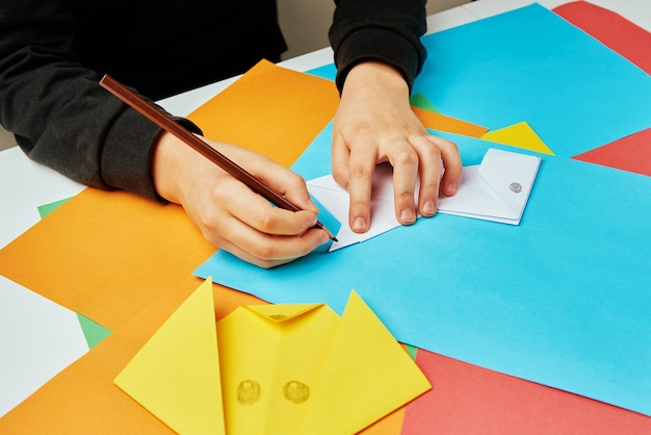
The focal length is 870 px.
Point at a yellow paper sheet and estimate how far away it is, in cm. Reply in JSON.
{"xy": [275, 367], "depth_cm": 46.6}
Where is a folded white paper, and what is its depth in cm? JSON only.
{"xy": [470, 198], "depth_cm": 55.4}
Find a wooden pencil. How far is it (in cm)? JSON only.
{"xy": [198, 145], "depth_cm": 49.2}
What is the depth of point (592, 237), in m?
0.52
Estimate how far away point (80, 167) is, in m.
0.58
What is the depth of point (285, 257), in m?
0.52
